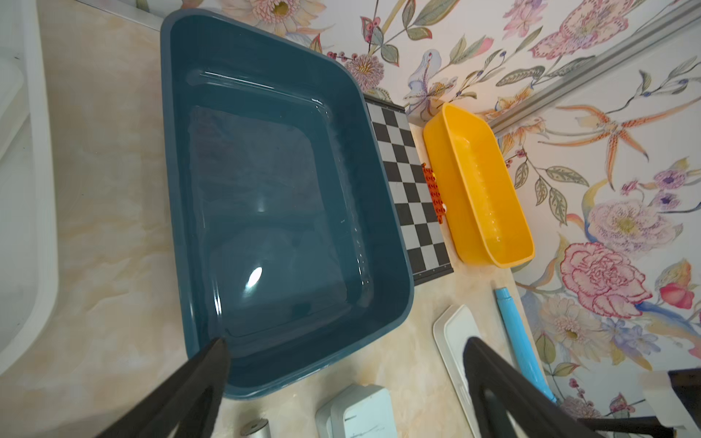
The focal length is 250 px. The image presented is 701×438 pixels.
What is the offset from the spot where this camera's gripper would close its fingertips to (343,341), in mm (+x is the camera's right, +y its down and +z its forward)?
(-4, 72, 156)

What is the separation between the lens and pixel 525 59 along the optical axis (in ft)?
1.691

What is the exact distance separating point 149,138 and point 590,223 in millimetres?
835

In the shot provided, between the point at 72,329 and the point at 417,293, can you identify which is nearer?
the point at 72,329

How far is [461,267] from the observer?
20.08 inches

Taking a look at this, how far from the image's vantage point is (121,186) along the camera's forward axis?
0.232 meters

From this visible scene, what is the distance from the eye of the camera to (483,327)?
495 millimetres

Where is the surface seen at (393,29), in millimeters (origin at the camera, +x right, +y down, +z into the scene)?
(74, -279, 396)

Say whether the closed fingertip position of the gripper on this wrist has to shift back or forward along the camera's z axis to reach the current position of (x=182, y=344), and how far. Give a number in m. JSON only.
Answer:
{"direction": "forward", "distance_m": 0.127}

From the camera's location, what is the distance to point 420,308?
16.17 inches

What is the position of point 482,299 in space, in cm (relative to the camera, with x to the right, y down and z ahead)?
(28.5, 17.1, 51.9)

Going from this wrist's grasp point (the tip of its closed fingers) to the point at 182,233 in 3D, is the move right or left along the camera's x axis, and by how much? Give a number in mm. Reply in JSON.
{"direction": "left", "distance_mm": 124}

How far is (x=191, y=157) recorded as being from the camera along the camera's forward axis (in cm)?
26.9

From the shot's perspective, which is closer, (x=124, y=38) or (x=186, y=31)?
(x=186, y=31)

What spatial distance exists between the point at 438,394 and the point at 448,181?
35.4cm

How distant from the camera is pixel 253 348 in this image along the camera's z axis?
0.247 meters

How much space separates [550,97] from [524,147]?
0.121 meters

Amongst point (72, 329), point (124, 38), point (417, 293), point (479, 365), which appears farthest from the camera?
point (417, 293)

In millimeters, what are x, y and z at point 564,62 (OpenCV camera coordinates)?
(483, -313, 543)

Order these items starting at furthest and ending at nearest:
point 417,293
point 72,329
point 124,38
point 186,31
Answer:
point 417,293 → point 124,38 → point 186,31 → point 72,329

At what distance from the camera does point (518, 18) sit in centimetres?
42.2

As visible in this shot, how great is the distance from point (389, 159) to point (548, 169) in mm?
494

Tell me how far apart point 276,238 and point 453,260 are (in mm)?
370

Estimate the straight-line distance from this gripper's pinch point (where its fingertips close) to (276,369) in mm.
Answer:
150

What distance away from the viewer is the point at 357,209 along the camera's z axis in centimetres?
37.1

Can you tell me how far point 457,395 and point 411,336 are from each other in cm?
12.9

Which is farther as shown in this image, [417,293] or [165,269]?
[417,293]
